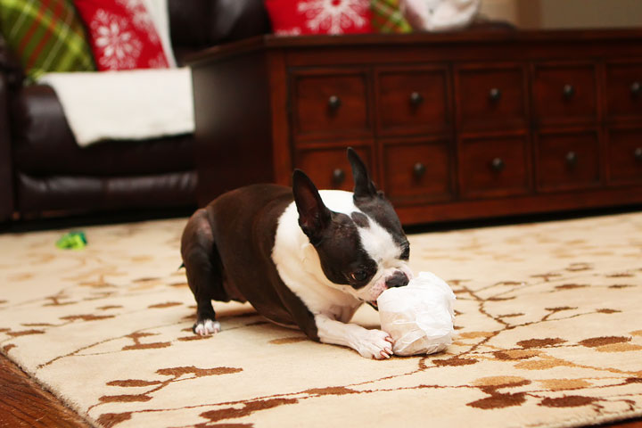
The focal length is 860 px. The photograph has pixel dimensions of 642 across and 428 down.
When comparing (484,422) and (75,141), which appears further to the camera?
(75,141)

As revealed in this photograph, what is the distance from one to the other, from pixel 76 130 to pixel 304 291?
255cm

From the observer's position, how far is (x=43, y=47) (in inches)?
161

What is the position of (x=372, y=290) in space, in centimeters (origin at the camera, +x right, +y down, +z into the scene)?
(8, 12, 137)

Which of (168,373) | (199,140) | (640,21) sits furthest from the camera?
(640,21)

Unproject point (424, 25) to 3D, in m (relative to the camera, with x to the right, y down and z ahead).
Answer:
(0.40, -0.72, 3.29)

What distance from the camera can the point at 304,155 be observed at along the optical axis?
2.89m

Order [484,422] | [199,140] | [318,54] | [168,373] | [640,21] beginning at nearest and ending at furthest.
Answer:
[484,422], [168,373], [318,54], [199,140], [640,21]

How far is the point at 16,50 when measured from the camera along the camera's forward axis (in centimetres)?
405

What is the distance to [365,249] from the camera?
1.34m

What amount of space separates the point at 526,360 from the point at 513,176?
2.00 meters

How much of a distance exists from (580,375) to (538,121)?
218 centimetres

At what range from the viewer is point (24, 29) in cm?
405

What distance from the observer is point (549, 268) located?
82.5 inches

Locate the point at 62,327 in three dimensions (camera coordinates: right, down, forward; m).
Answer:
(-0.52, 0.23, 1.73)

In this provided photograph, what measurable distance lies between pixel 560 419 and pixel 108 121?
3.12 m

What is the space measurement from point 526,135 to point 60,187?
2.01 meters

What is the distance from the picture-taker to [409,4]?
3328 millimetres

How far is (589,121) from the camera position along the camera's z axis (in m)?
3.26

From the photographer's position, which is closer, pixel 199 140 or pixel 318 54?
pixel 318 54

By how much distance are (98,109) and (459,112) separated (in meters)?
1.61

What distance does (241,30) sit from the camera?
453 cm

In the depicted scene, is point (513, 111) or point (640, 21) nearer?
point (513, 111)
